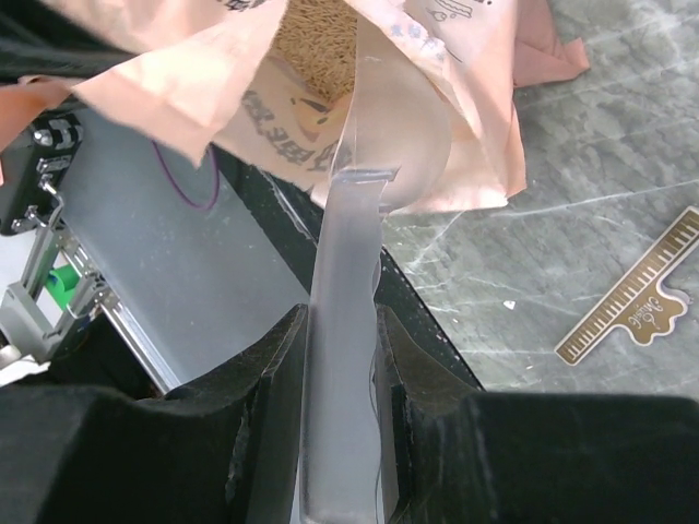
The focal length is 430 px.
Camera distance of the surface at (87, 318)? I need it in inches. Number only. 32.7
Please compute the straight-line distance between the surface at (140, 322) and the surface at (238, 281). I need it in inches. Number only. 11.3
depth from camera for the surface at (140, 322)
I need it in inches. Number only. 28.2
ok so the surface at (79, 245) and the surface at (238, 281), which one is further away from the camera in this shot surface at (79, 245)
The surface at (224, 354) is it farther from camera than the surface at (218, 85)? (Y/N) Y
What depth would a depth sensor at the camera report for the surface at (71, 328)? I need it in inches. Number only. 33.1
